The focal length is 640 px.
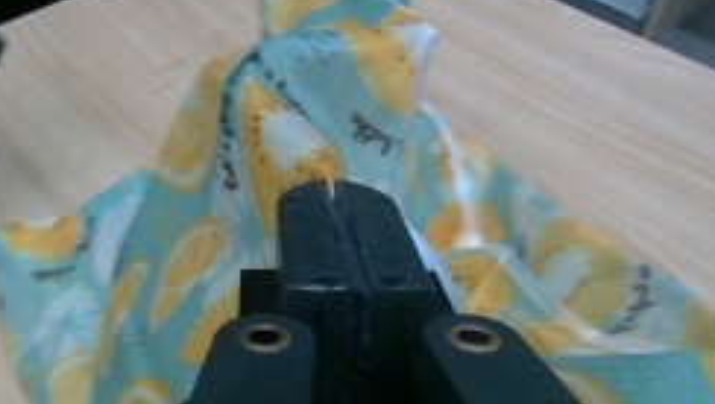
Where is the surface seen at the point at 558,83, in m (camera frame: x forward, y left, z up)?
(0.460, -0.137, 0.082)

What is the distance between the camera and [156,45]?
1.576 ft

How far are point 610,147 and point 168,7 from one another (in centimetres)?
35.5

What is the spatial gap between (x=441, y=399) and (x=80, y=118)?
412 millimetres

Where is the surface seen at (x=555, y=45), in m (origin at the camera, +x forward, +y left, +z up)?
(0.491, -0.144, 0.116)

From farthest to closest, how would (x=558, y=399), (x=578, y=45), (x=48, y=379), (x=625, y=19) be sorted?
(x=625, y=19), (x=578, y=45), (x=48, y=379), (x=558, y=399)

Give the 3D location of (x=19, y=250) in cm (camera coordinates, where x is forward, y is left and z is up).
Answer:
(30.3, 17.1, -2.5)

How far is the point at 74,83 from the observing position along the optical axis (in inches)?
17.55

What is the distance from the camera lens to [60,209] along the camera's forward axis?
1.189 ft

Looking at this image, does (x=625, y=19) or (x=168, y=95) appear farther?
(x=625, y=19)

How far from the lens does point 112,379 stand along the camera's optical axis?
259 mm

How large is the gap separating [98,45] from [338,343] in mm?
469

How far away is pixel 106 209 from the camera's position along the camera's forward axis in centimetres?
32.2

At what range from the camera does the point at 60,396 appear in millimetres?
273

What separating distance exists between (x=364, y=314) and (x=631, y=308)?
272 mm

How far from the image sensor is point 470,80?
0.459 m

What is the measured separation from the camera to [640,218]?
0.378 metres

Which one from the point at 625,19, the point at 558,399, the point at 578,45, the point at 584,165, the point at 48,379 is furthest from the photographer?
the point at 625,19

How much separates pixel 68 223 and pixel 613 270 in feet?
0.902

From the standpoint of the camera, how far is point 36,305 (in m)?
0.295

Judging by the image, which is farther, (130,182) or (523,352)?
(130,182)
